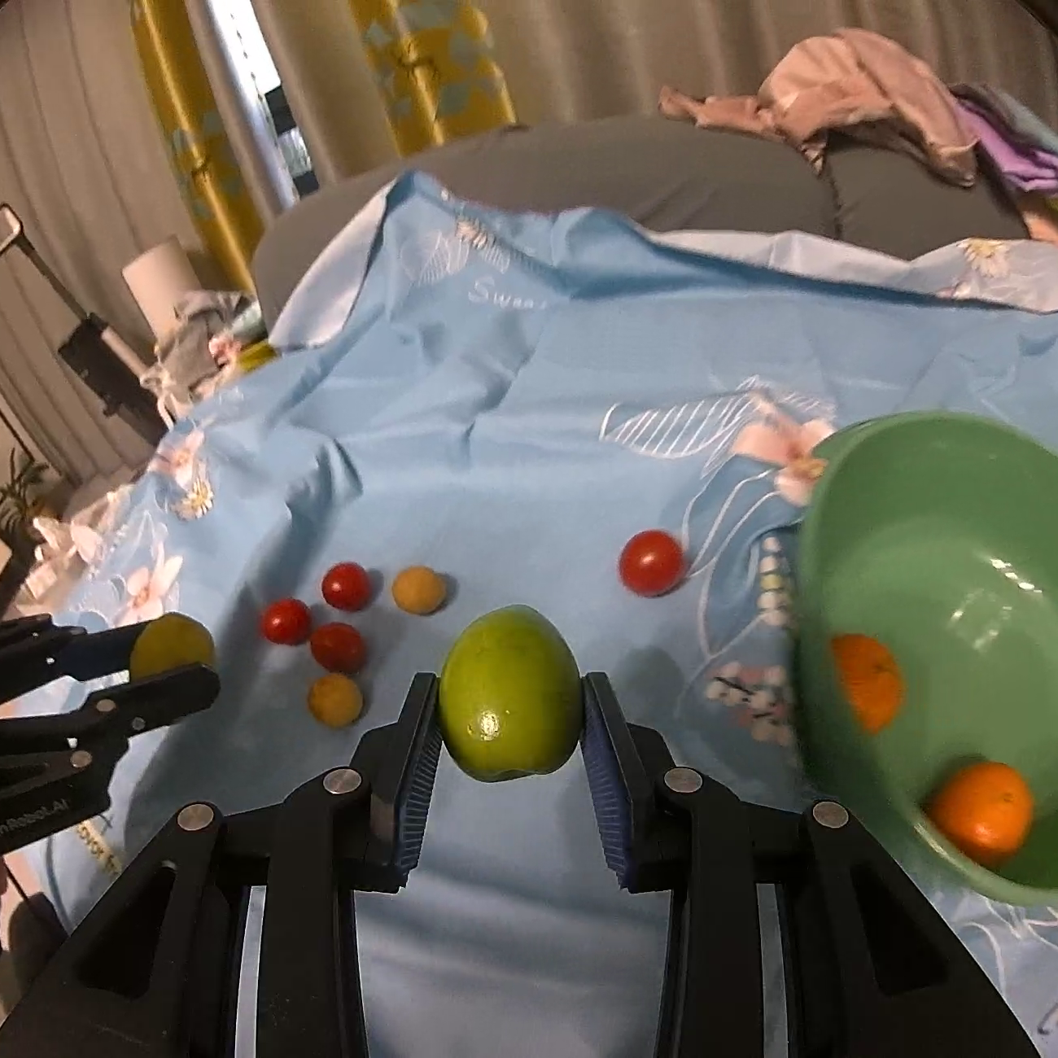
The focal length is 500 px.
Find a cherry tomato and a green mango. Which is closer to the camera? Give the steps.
Cherry tomato: at (651, 567), depth ~ 21.8 cm
Green mango: at (511, 681), depth ~ 10.0 cm
Depths: 10.0 < 21.8
Closer to the camera: green mango
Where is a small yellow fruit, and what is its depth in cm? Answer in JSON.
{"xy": [334, 699], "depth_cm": 21.6}
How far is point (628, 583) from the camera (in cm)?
22.8
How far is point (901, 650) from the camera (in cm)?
17.0
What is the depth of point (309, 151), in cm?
68.9
